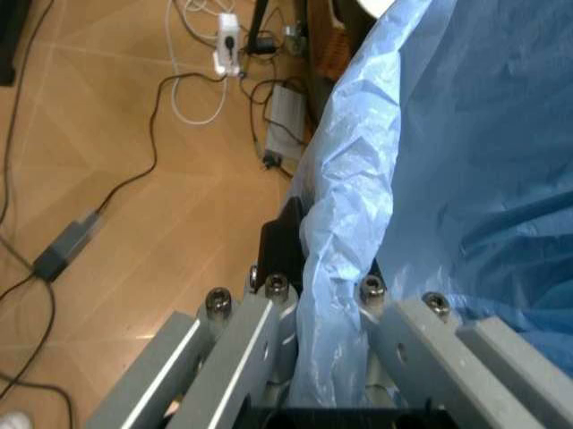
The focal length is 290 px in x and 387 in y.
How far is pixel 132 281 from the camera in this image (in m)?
0.824

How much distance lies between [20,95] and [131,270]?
1.957 ft

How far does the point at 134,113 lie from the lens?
1.020 m

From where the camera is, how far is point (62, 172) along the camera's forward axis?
2.893ft

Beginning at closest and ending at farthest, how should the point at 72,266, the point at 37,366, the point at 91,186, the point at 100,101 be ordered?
the point at 37,366
the point at 72,266
the point at 91,186
the point at 100,101

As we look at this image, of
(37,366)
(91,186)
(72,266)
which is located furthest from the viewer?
(91,186)

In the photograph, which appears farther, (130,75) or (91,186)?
(130,75)

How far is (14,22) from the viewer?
979 mm

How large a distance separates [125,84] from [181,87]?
0.192 m

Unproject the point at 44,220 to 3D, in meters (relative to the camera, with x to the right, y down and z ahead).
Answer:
(-0.690, 0.013, 0.820)

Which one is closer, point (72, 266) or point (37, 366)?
point (37, 366)

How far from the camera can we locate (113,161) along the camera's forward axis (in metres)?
0.936

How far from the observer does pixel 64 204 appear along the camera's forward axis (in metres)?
0.851

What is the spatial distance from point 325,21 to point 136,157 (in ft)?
2.459

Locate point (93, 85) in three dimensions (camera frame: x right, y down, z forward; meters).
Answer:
(-0.681, -0.342, 1.018)

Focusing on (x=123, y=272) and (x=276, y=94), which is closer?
(x=123, y=272)

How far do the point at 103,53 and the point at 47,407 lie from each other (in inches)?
35.29

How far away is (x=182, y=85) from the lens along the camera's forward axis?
1116mm

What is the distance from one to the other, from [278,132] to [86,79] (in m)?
0.697

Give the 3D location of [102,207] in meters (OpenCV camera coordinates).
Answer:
(-0.556, -0.015, 0.874)

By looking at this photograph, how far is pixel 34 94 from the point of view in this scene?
3.123ft

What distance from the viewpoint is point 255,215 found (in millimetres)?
999

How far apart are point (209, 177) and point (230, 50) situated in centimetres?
39.4
